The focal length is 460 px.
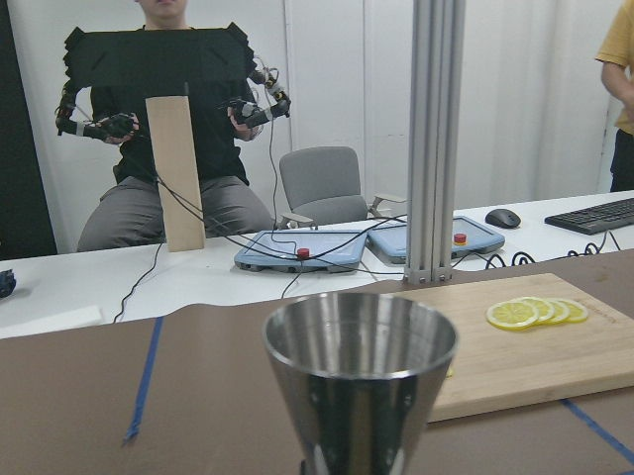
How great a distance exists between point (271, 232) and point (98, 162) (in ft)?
4.846

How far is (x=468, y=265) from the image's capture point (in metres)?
1.027

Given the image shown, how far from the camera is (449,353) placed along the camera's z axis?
0.360 feet

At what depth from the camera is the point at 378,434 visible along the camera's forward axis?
0.356 feet

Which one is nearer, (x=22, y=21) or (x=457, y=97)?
(x=457, y=97)

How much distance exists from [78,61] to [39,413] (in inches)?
34.68

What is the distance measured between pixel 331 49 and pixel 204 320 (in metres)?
2.133

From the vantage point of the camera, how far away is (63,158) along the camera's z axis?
2.259 meters

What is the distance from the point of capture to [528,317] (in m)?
0.538

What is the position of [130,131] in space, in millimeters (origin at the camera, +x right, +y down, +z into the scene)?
(-584, -340, 1437)

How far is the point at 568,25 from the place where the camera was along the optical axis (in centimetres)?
227.6

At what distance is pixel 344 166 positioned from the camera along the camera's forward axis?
2246 mm

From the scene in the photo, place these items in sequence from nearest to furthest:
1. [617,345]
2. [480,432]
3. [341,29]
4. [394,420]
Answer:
[394,420], [480,432], [617,345], [341,29]

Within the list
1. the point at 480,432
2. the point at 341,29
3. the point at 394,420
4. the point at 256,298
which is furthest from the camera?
the point at 341,29

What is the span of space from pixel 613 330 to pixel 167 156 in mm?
1013

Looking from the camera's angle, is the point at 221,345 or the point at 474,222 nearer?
the point at 221,345

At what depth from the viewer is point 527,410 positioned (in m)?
0.425

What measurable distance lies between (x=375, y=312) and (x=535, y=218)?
1.357 meters

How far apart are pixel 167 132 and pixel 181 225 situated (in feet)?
0.786

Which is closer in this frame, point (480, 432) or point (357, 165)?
point (480, 432)

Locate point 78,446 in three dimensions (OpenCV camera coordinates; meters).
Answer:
(-0.214, 0.185, 0.411)

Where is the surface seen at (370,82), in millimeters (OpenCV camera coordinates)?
(293, -865, 2528)

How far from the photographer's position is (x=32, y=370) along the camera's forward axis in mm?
532
